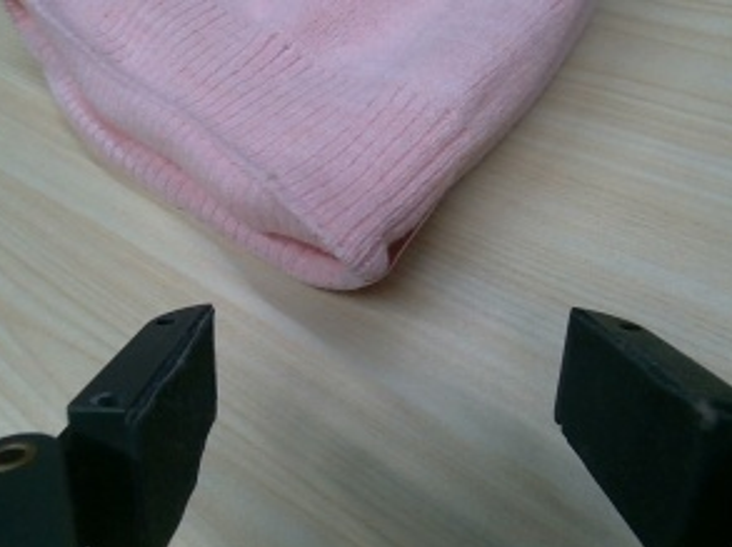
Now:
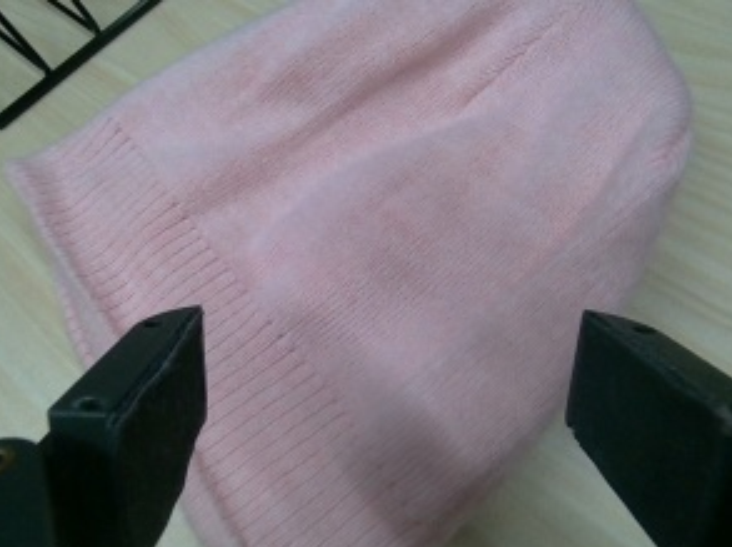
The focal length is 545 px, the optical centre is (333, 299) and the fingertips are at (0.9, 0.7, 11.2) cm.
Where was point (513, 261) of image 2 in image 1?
out of view
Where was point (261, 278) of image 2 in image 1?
[259, 17]
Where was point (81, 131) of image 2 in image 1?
out of view
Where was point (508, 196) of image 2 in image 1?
out of view
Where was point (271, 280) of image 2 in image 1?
[269, 17]
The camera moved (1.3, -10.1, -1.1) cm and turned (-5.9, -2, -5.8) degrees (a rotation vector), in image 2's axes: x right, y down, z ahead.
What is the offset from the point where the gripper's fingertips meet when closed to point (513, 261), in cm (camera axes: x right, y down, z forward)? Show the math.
In image 1: out of view, so can't triangulate
Depth by eye ≈ 15.9 cm
Right of the camera = (x - centre x) · depth / focal length = (513 - 333) · 15.9 / 545 = 5.3 cm
Down from the camera = (y - centre y) · depth / focal length = (261 - 299) · 15.9 / 545 = -1.1 cm
Offset = (right, down, depth) - fingertips = (5.3, -1.1, 15.9) - (0.9, 0.7, 11.2) = (4.4, -1.8, 4.7) cm
Would closing now pinch that exact spot? no
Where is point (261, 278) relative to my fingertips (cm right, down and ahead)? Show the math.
In image 1: (259, 17)
Lens distortion: small
With the camera's turn undone = (259, 17) rotated by (5.9, 2, 5.8) degrees = (308, -63)
Disparity in y = -63 - 278 = -341 px
Pixels from centre = -63 - 299 = -362 px
Depth = (focal length · move down - pixels from centre · move ahead) / disparity = (545 · (-10.1) - (-362) · (-1.1)) / (-341) = (-5504.5 - 398.2) / (-341) = -5902.7 / (-341) = 17.3 cm
Right of the camera = (x - centre x) · depth / focal length = (261 - 333) · 17.3 / 545 = -2.3 cm
Down from the camera = (y - centre y) · depth / focal length = (278 - 299) · 17.3 / 545 = -0.7 cm
Offset = (right, down, depth) - fingertips = (-2.3, -0.7, 17.3) - (0.9, 0.7, 11.2) = (-3.2, -1.4, 6.1) cm
Would closing now pinch that exact spot? no
